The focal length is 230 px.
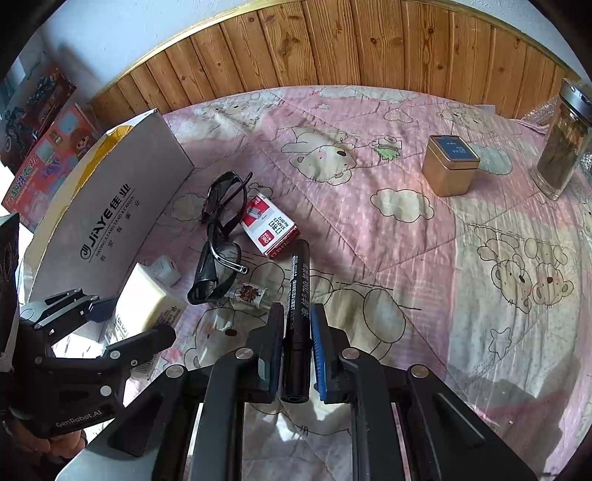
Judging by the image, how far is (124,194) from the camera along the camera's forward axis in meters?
0.215

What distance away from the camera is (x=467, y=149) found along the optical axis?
0.557 feet

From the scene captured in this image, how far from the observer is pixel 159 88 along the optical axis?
1.469 feet

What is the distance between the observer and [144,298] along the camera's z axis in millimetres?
128

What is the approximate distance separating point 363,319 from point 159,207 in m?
0.290

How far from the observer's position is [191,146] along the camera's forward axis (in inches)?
14.13

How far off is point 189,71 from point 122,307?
0.583m

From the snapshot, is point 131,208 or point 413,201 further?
point 131,208

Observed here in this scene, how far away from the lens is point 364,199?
0.218 m

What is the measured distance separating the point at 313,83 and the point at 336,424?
1.816 ft

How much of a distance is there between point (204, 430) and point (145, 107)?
834mm

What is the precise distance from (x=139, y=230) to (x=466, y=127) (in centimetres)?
52.0

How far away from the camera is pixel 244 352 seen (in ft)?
0.257

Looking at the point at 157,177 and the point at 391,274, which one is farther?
the point at 157,177

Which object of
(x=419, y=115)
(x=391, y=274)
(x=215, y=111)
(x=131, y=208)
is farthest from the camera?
(x=215, y=111)

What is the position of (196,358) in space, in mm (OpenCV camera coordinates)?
(-88, 95, 173)

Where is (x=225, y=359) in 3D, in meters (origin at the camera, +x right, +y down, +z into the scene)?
(-0.026, 0.040, 0.074)

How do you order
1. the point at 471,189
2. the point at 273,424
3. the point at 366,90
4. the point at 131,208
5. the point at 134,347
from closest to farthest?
the point at 134,347
the point at 273,424
the point at 471,189
the point at 131,208
the point at 366,90

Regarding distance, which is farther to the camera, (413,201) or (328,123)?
(328,123)

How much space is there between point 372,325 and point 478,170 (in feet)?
0.797

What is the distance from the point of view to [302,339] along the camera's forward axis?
0.344 ft

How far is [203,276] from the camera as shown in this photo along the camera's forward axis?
17.8cm

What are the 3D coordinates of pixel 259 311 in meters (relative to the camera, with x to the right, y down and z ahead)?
(-0.031, 0.051, 0.185)
